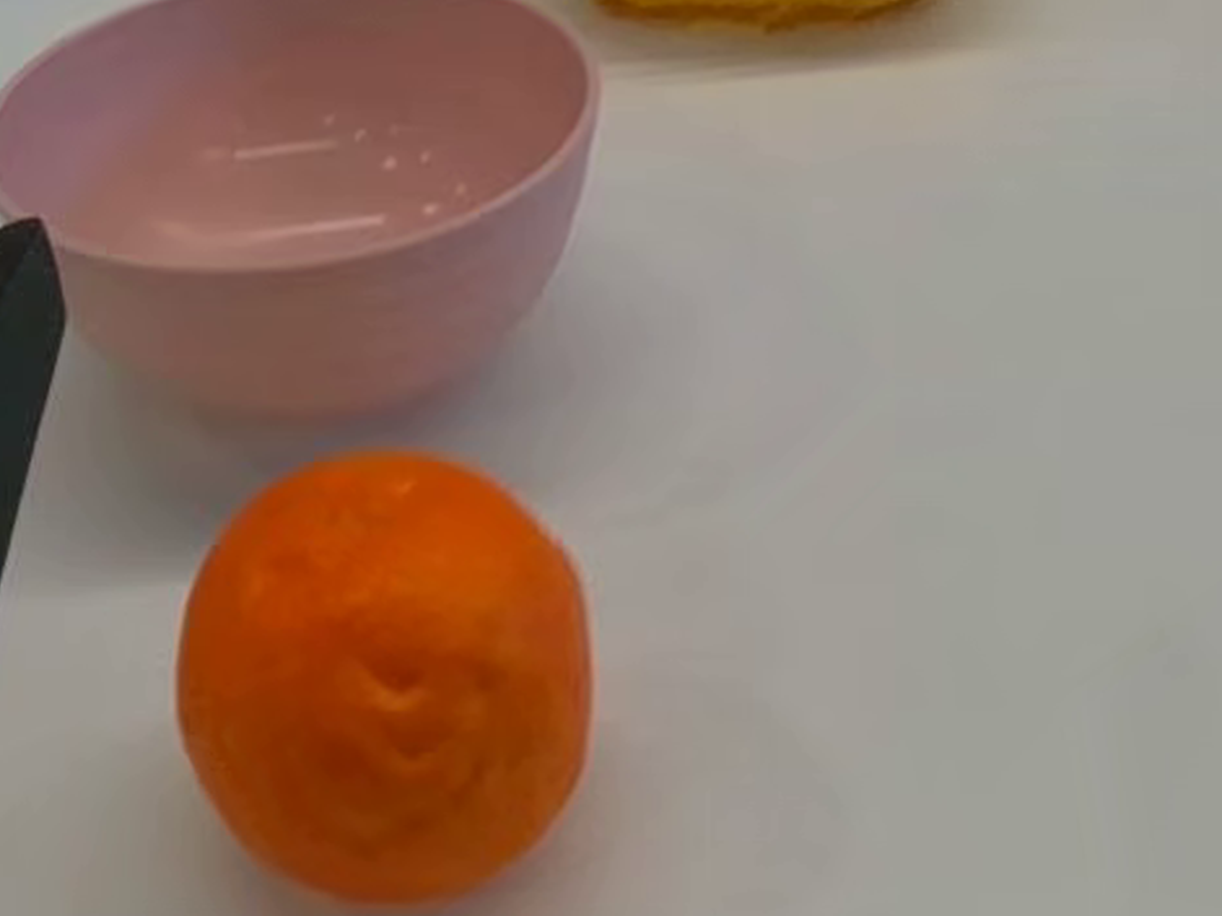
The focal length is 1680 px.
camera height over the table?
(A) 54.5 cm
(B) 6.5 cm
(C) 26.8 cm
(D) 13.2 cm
C
